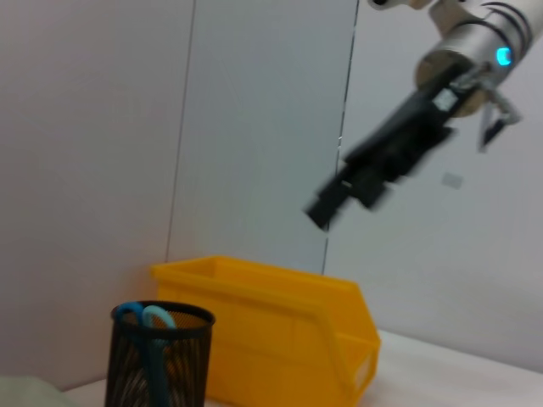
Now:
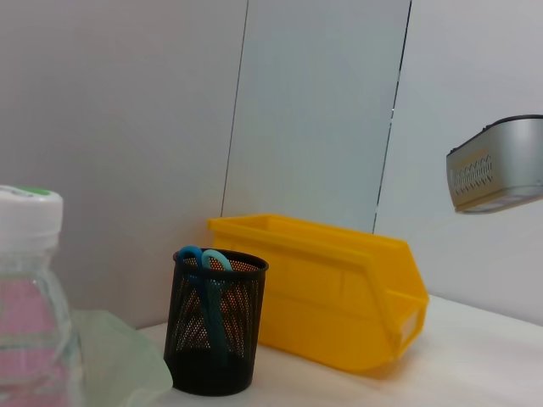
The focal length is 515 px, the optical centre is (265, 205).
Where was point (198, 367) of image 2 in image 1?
out of view
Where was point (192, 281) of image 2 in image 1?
[132, 339]
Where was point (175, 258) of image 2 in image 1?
[113, 315]
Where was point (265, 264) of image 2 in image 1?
[212, 318]
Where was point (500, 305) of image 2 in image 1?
[449, 339]
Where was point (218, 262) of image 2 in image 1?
[160, 320]
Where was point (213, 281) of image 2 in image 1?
[155, 340]
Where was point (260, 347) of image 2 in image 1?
[208, 402]
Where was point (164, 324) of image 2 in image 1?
[104, 381]
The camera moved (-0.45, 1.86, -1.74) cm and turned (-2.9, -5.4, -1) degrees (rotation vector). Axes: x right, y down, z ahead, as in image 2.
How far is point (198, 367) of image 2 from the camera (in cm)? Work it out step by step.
Match in image 1: out of view, so can't triangulate
Estimated depth: about 41.9 cm
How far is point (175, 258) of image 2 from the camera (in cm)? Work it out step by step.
Match in image 1: (113, 315)
Lens distortion: small
Without the rotation = (113, 315) rotated by (2.9, 5.4, 1) degrees = (164, 284)
Shift in y = 284 - 258 = 26 px
Pixels from centre = 284 - 205 = 79 px
Depth = (focal length * move down - pixels from centre * move ahead) / shift = (515 * 1.86 - 79 * (-1.74)) / 26 = (957.9 - (-137.46)) / 26 = 1095.36 / 26 = 42.1 cm
